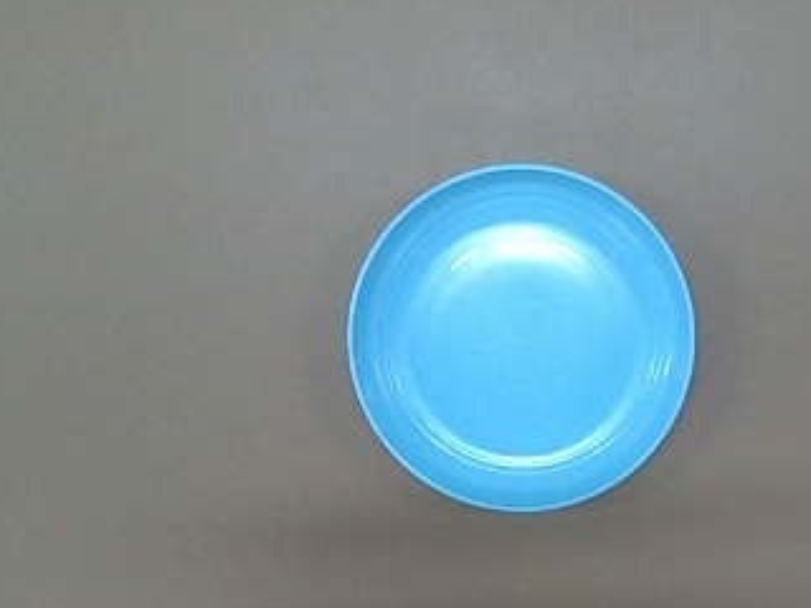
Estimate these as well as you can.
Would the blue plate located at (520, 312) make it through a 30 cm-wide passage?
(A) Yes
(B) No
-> (A) Yes
